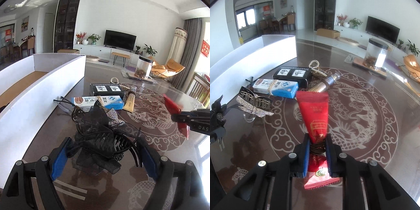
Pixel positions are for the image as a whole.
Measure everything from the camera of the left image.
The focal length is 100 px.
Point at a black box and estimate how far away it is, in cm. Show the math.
Pixel: (107, 91)
Endpoints: (91, 88), (125, 92)
Apparent size = sqrt((125 - 91)^2 + (92 - 88)^2) = 34 px
Real size ≈ 10.7 cm
Distance from the camera = focal length * real size / apparent size = 100 * 10.7 / 34 = 31.5 cm
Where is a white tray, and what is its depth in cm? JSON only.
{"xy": [41, 100], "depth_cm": 18.5}
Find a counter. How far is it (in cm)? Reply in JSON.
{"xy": [154, 113], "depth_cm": 31.3}
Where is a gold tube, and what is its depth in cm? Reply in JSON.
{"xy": [130, 103], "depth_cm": 31.0}
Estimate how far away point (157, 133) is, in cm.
24.6
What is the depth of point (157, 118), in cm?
29.7
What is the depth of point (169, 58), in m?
2.092
